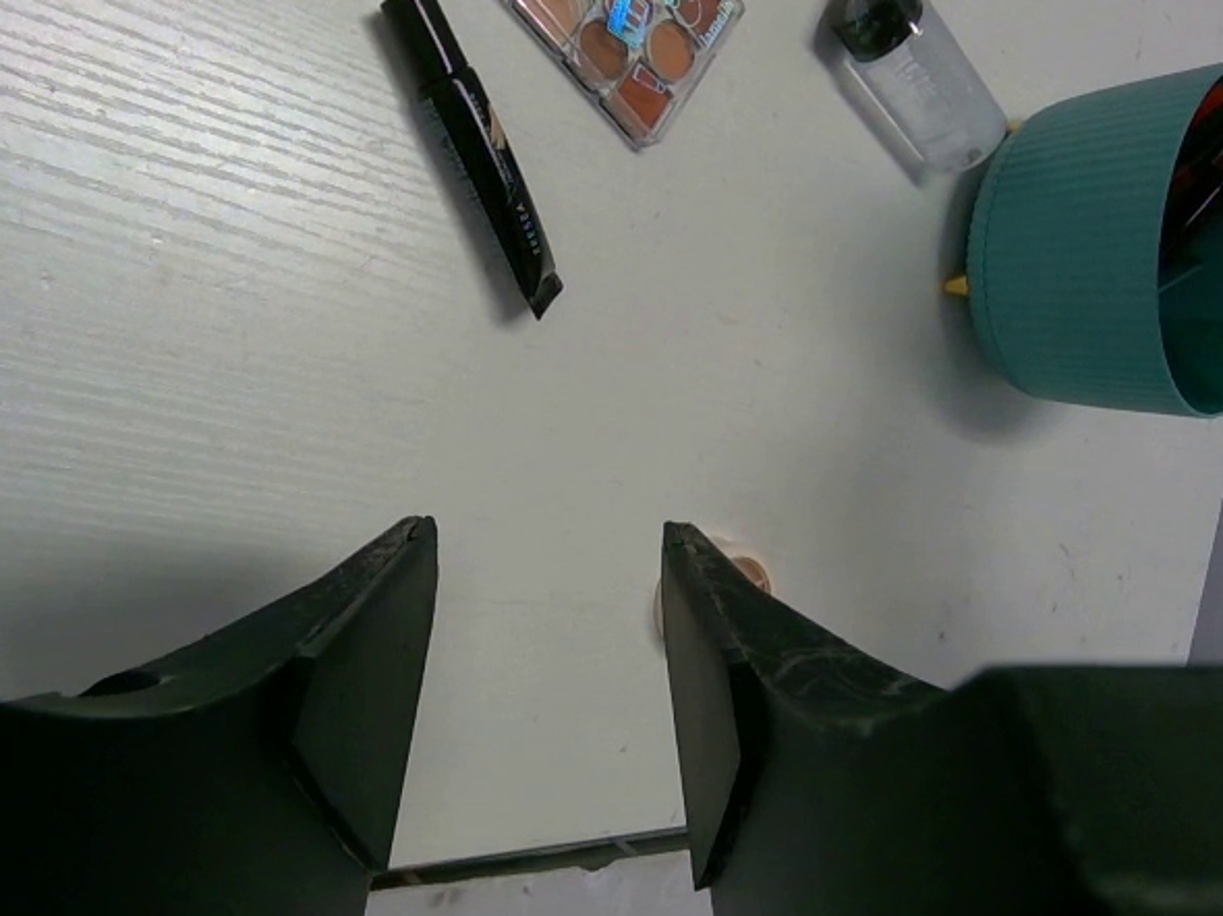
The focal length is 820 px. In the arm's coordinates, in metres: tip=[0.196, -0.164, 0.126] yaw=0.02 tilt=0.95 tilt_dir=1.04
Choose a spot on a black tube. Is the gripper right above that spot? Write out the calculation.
Black tube: pixel (454, 100)
Going straight down, the gripper lands at: (335, 464)
Offset right in the picture ≈ 0.032 m
Offset up in the picture ≈ 0.103 m
Picture right, in the arm's axes = (cos(yaw), sin(yaw)) = (cos(0.02), sin(0.02)) = (1.000, 0.020)
Picture up, in the arm's axes = (-sin(yaw), cos(yaw)) = (-0.020, 1.000)
Move = offset right * picture right + offset up * picture up = 0.032 * (1.000, 0.020) + 0.103 * (-0.020, 1.000) = (0.030, 0.104) m
Target = tip + move = (0.196, -0.164) + (0.030, 0.104) = (0.226, -0.060) m
Distance to move = sqrt(0.030^2 + 0.104^2) = 0.108 m
Lined up (within 0.02 m)? 0.108 >= 0.02, so no
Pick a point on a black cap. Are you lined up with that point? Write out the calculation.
Black cap: pixel (873, 13)
Going straight down, the gripper lands at: (335, 464)
Offset right in the picture ≈ 0.198 m
Offset up in the picture ≈ 0.159 m
Picture right, in the arm's axes = (cos(yaw), sin(yaw)) = (cos(0.02), sin(0.02)) = (1.000, 0.020)
Picture up, in the arm's axes = (-sin(yaw), cos(yaw)) = (-0.020, 1.000)
Move = offset right * picture right + offset up * picture up = 0.198 * (1.000, 0.020) + 0.159 * (-0.020, 1.000) = (0.195, 0.163) m
Target = tip + move = (0.196, -0.164) + (0.195, 0.163) = (0.391, -0.001) m
Distance to move = sqrt(0.195^2 + 0.163^2) = 0.254 m
Lined up (within 0.02 m)? 0.254 >= 0.02, so no
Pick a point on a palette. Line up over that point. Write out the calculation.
Palette: pixel (635, 13)
Going straight down, the gripper lands at: (335, 464)
Offset right in the picture ≈ 0.102 m
Offset up in the picture ≈ 0.145 m
Picture right, in the arm's axes = (cos(yaw), sin(yaw)) = (cos(0.02), sin(0.02)) = (1.000, 0.020)
Picture up, in the arm's axes = (-sin(yaw), cos(yaw)) = (-0.020, 1.000)
Move = offset right * picture right + offset up * picture up = 0.102 * (1.000, 0.020) + 0.145 * (-0.020, 1.000) = (0.099, 0.147) m
Target = tip + move = (0.196, -0.164) + (0.099, 0.147) = (0.295, -0.017) m
Distance to move = sqrt(0.099^2 + 0.147^2) = 0.177 m
Lined up before the move (within 0.02 m)? 0.177 >= 0.02, so no
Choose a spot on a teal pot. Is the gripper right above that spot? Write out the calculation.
Teal pot: pixel (1076, 322)
Going straight down, the gripper lands at: (335, 464)
Offset right in the picture ≈ 0.295 m
Offset up in the picture ≈ 0.044 m
Picture right, in the arm's axes = (cos(yaw), sin(yaw)) = (cos(0.02), sin(0.02)) = (1.000, 0.020)
Picture up, in the arm's axes = (-sin(yaw), cos(yaw)) = (-0.020, 1.000)
Move = offset right * picture right + offset up * picture up = 0.295 * (1.000, 0.020) + 0.044 * (-0.020, 1.000) = (0.294, 0.050) m
Target = tip + move = (0.196, -0.164) + (0.294, 0.050) = (0.490, -0.114) m
Distance to move = sqrt(0.294^2 + 0.050^2) = 0.298 m
Lined up (within 0.02 m)? 0.298 >= 0.02, so no
